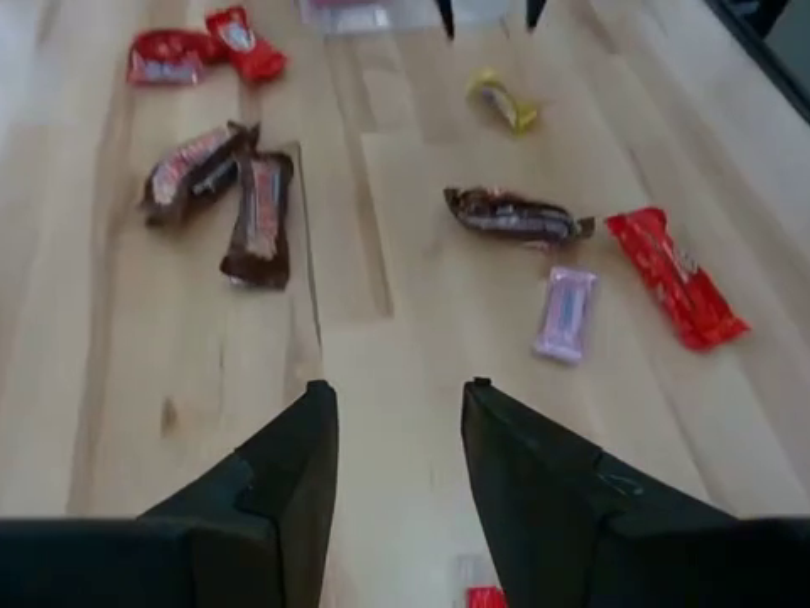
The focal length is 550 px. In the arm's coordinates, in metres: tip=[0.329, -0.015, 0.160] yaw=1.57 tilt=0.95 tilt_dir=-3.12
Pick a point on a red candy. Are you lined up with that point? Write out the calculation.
Red candy: at (709, 326)
Going straight down, the gripper lands at: (388, 556)
Offset right in the picture ≈ 0.176 m
Offset up in the picture ≈ 0.110 m
Picture right, in the arm's axes = (cos(yaw), sin(yaw)) = (cos(1.57), sin(1.57)) = (0.001, 1.000)
Picture up, in the arm's axes = (-sin(yaw), cos(yaw)) = (-1.000, 0.001)
Move = offset right * picture right + offset up * picture up = 0.176 * (0.001, 1.000) + 0.110 * (-1.000, 0.001) = (-0.110, 0.176) m
New position = tip + move = (0.329, -0.015) + (-0.110, 0.176) = (0.219, 0.161) m
Length of the move = sqrt((-0.110)^2 + 0.176^2) = 0.208 m
Lined up (within 0.02 m)? 0.208 >= 0.02, so no
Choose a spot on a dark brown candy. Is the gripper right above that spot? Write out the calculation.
Dark brown candy: at (255, 264)
Going straight down, the gripper lands at: (388, 556)
Offset right in the picture ≈ -0.071 m
Offset up in the picture ≈ 0.153 m
Picture right, in the arm's axes = (cos(yaw), sin(yaw)) = (cos(1.57), sin(1.57)) = (0.001, 1.000)
Picture up, in the arm's axes = (-sin(yaw), cos(yaw)) = (-1.000, 0.001)
Move = offset right * picture right + offset up * picture up = -0.071 * (0.001, 1.000) + 0.153 * (-1.000, 0.001) = (-0.153, -0.071) m
New position = tip + move = (0.329, -0.015) + (-0.153, -0.071) = (0.176, -0.086) m
Length of the move = sqrt((-0.153)^2 + (-0.071)^2) = 0.169 m
Lined up (within 0.02 m)? 0.169 >= 0.02, so no
